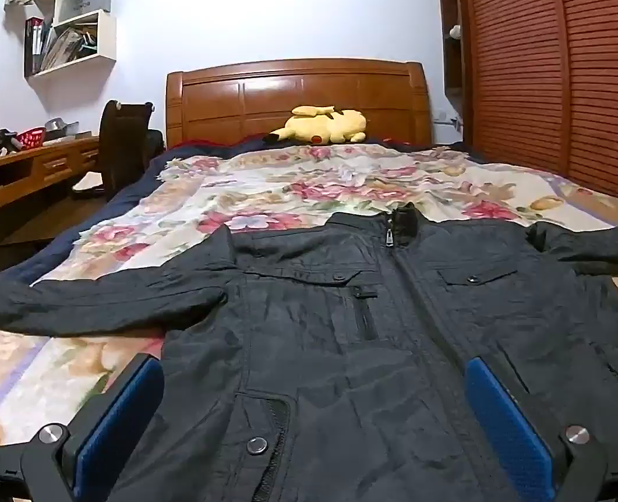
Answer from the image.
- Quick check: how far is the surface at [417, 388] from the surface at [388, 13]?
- 201.2 centimeters
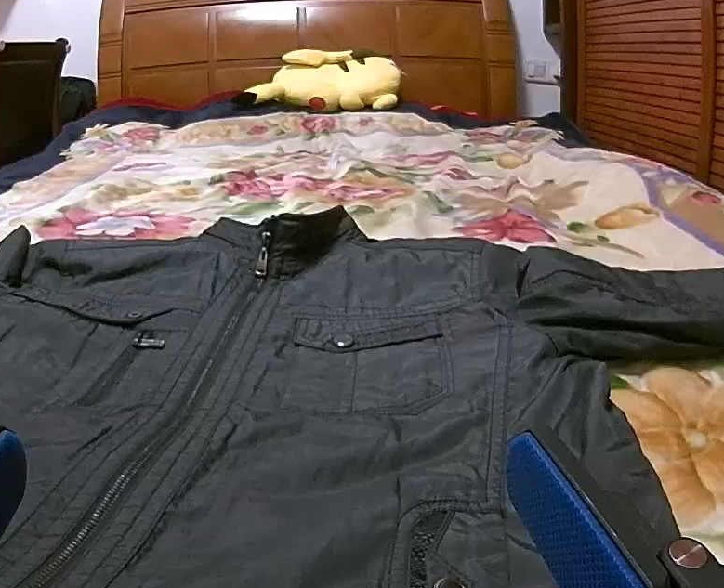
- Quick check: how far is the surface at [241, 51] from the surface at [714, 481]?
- 177.5 centimeters
